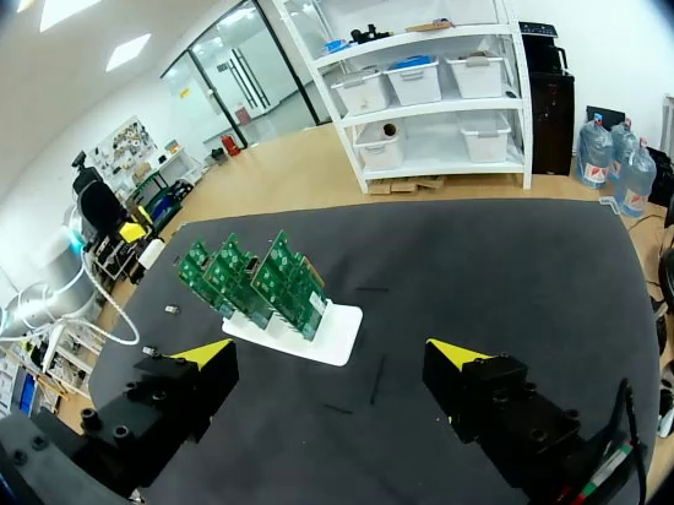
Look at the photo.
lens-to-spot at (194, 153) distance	423.8cm.
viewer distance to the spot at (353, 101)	130.9cm.
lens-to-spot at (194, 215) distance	298.5cm.
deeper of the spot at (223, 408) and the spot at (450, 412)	The spot at (223, 408).
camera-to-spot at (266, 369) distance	30.9cm.
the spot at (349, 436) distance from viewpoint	21.6cm.
